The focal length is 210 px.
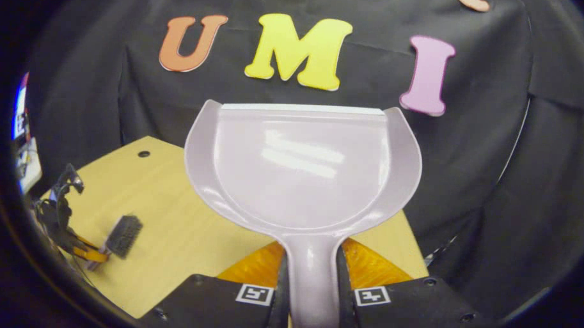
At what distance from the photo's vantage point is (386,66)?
51.3cm

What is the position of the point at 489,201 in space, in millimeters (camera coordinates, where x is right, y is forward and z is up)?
(815, 572, -188)

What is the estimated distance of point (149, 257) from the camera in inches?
12.53

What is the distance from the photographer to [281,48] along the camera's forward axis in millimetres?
559

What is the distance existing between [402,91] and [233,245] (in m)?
0.648

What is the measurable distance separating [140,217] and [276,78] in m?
0.601

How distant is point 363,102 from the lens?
581mm

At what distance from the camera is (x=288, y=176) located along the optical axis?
173 mm

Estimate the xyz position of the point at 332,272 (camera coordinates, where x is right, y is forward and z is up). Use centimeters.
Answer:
(2.0, 9.6, -6.5)

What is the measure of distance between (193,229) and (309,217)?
0.385 metres

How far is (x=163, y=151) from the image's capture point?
747mm

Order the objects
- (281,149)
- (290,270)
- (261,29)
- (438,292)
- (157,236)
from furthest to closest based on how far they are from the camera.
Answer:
(261,29), (157,236), (281,149), (290,270), (438,292)

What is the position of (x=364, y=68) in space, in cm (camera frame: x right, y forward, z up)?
(20.9, 53.5, 31.9)

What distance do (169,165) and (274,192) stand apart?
2.125 feet

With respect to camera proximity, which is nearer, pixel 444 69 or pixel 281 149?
pixel 281 149

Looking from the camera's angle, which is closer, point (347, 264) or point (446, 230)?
point (347, 264)

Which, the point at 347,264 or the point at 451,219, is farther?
the point at 451,219

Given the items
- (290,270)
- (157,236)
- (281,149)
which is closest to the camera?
(290,270)

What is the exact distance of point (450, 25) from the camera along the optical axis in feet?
1.223

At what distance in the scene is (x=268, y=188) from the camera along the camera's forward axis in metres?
0.169

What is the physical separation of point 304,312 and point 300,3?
0.757m

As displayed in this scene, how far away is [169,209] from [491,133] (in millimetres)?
1033

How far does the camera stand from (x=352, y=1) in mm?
436
